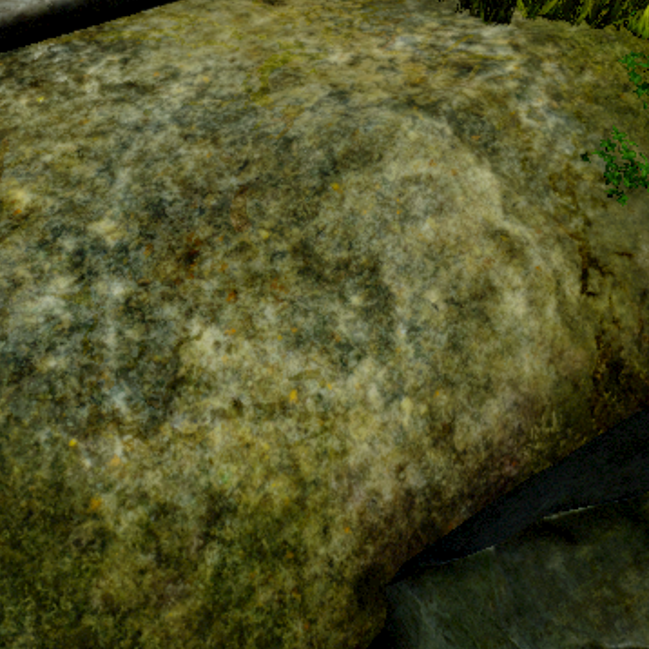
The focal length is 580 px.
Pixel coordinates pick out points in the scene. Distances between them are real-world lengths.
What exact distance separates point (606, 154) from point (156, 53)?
342 cm

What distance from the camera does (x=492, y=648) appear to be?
2.74m

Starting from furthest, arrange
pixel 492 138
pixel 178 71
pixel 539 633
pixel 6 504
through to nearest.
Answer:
pixel 178 71
pixel 492 138
pixel 6 504
pixel 539 633

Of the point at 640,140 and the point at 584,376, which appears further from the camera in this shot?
the point at 640,140

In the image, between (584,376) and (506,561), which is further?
(584,376)

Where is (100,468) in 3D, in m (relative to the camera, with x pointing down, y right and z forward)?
(0.74, -1.15, 3.15)

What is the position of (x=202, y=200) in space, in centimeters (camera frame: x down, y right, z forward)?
(-77, -74, 361)

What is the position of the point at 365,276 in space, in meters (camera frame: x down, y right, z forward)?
(-0.29, 0.25, 3.38)

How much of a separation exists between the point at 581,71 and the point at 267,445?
340 centimetres

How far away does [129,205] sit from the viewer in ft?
11.9

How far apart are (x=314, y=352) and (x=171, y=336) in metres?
0.79

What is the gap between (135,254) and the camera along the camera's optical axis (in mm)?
3469

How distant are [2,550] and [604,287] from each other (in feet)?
11.6

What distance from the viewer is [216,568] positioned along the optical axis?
3.24 meters

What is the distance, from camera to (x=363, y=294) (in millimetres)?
3364

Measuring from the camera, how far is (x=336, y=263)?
342 centimetres

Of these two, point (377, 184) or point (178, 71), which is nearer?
point (377, 184)

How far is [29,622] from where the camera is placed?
304 centimetres

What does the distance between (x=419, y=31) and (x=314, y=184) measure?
1891 mm

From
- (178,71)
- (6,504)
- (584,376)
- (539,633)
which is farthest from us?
(178,71)

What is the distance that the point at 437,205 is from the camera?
3415mm

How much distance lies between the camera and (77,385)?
125 inches

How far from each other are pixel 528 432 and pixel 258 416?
61.0 inches
